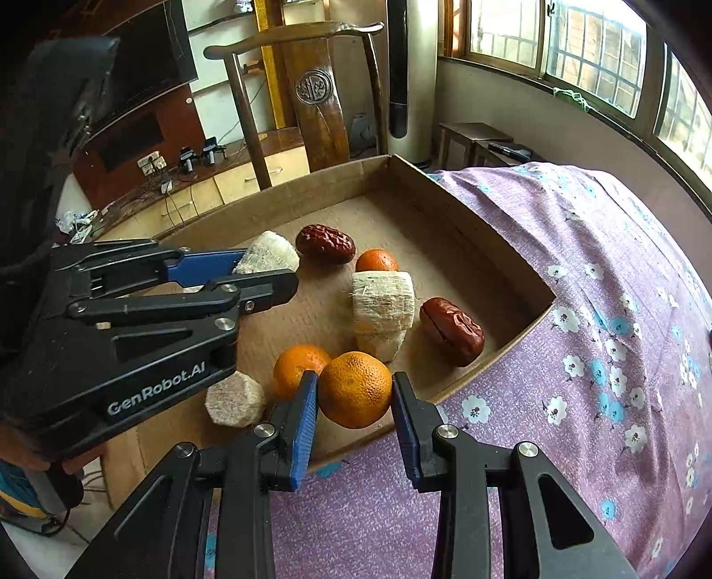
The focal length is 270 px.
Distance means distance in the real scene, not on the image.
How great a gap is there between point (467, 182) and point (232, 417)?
318 millimetres

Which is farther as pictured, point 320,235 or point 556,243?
point 556,243

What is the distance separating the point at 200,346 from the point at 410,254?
0.18 m

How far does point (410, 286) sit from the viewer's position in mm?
130

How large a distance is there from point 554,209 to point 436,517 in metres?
0.34

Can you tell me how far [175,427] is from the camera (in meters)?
0.14

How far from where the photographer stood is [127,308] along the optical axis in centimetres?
6.7

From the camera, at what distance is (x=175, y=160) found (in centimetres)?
139.5

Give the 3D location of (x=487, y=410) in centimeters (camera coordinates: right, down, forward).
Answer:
(8.6, 6.5, 14.9)

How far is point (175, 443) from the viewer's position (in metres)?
0.13

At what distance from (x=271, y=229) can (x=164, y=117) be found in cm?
184.8

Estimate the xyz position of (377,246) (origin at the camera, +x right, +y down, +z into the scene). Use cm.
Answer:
(2.1, -4.9, 21.8)

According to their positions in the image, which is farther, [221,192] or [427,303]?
[221,192]

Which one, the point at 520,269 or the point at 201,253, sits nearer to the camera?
the point at 201,253

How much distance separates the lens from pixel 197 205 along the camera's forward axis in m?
1.36

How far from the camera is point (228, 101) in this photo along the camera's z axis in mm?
1292

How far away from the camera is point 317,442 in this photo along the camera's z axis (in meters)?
0.14
